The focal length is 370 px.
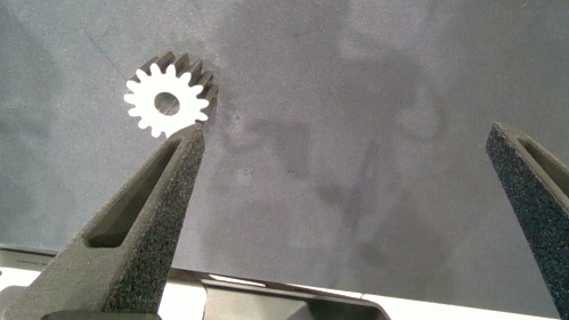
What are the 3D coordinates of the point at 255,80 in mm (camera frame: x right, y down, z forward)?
(-19, -54, 252)

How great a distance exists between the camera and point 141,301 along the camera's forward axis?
3.25 inches

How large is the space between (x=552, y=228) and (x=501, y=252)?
27.8 cm

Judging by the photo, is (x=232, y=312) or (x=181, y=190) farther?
(x=232, y=312)

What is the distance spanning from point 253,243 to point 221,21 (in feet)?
0.60

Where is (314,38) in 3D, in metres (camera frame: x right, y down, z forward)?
(0.019, -0.079, 0.237)

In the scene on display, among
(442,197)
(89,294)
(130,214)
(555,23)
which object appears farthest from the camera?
(442,197)

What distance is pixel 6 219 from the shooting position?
12.62 inches

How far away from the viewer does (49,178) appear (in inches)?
11.77

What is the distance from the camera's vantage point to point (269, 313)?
0.43 metres

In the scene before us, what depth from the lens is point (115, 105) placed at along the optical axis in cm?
26.6

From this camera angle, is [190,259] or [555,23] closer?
[555,23]

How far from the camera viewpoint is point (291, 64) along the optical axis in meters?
0.25

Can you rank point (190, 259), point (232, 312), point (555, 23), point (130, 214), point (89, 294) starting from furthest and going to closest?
point (232, 312) > point (190, 259) > point (555, 23) > point (130, 214) > point (89, 294)

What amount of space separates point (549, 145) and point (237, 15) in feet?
0.81

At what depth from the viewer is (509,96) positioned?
250 mm

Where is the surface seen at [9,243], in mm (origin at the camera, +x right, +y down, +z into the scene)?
(-233, 71, 333)

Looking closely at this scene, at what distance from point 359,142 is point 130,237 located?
214mm

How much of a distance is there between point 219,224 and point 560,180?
26.2 cm

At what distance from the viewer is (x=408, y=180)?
288 mm

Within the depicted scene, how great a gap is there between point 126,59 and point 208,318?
0.991 ft

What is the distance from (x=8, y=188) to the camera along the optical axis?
0.999 feet

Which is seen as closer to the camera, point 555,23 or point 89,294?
point 89,294
